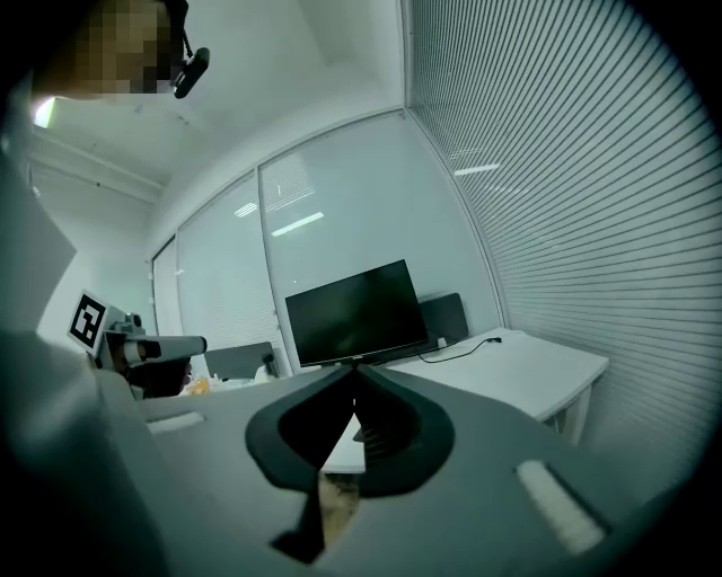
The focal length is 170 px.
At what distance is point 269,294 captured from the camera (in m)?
0.918

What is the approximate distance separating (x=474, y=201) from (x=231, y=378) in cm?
176.5

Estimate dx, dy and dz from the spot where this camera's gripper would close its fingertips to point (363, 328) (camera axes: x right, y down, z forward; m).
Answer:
(0.019, 0.118, 0.573)

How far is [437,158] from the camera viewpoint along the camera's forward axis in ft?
2.505

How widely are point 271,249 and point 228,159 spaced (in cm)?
108.8

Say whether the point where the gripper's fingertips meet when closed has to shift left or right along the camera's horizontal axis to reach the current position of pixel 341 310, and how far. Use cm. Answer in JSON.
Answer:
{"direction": "left", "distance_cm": 7.6}

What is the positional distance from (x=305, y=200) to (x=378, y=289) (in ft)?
2.272

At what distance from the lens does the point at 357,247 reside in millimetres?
846

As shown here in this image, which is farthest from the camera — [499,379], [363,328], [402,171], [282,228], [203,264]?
[203,264]

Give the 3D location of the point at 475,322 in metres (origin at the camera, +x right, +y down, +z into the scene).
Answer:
(0.553, 0.177, 0.725)

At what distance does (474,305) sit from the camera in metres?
0.731

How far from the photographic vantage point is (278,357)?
88.4 cm

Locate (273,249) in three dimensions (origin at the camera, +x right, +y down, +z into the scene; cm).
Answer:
(-51.8, -21.9, 93.5)

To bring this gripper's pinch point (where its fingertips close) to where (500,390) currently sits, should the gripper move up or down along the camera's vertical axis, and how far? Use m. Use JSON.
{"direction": "down", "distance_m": 0.208}

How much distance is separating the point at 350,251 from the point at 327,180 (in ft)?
1.514

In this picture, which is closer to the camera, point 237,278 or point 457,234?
point 457,234

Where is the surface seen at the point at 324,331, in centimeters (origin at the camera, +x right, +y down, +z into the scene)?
(-15.8, 19.7, 71.5)

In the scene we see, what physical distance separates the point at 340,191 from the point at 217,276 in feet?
3.452

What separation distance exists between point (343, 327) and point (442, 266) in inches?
21.30

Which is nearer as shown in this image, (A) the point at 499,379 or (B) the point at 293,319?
(A) the point at 499,379

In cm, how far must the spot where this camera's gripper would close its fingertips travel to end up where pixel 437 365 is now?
62.1

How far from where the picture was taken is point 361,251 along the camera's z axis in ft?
2.761

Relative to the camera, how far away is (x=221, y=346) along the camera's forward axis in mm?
1003

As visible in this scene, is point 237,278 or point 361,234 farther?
point 237,278

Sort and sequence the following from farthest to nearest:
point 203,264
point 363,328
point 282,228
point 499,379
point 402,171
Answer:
1. point 203,264
2. point 282,228
3. point 402,171
4. point 363,328
5. point 499,379

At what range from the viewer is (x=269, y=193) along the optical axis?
0.965 meters

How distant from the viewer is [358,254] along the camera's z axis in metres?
0.844
